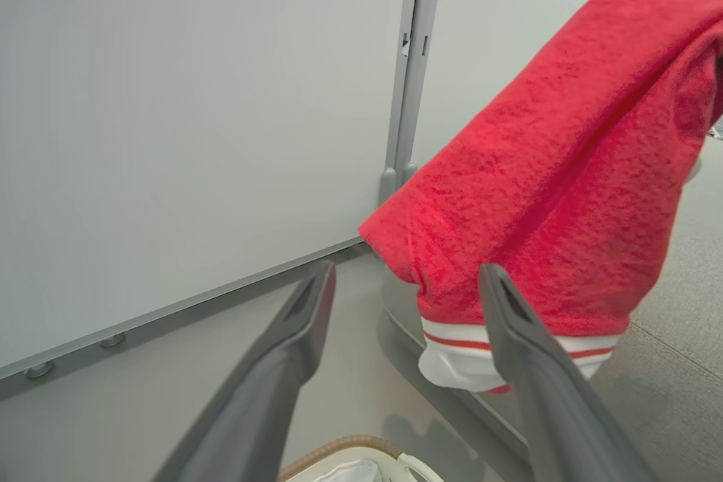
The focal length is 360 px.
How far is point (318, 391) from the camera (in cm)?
59.3
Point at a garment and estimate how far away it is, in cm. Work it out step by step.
Position in the image: (559, 184)
Opposite edges: (507, 86), (667, 248)
Apparent span = sqrt((667 - 507)^2 + (248 - 86)^2) = 228 px
Physical span ≈ 9.9 cm
Distance from the camera = focal length * physical span / apparent span = 360 * 9.9 / 228 = 15.6 cm
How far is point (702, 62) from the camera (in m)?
0.130
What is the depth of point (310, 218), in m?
0.716
